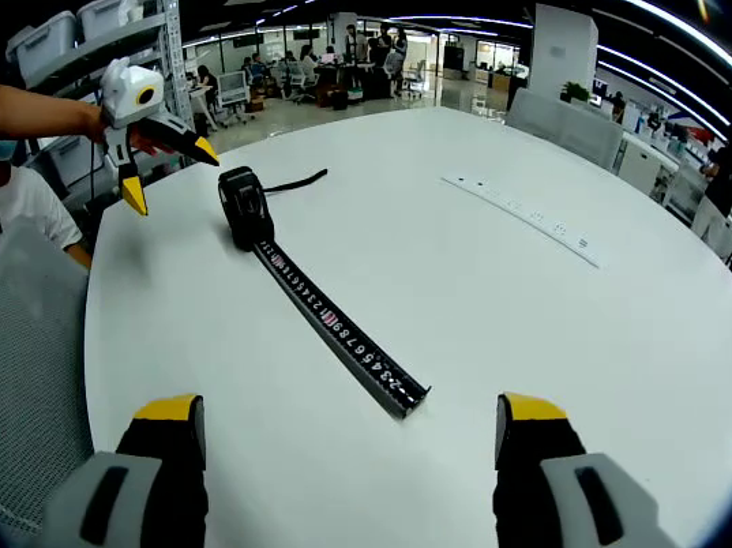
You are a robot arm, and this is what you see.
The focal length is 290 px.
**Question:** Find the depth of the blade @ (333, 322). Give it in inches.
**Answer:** 9.4

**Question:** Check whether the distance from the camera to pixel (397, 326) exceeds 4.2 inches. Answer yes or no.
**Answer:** Yes

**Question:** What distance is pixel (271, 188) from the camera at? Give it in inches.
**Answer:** 16.4

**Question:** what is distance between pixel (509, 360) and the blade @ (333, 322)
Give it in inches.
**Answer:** 6.1

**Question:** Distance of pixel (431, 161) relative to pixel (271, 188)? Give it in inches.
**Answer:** 12.0

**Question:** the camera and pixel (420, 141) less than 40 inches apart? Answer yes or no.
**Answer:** Yes

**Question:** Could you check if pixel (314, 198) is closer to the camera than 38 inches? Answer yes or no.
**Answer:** Yes

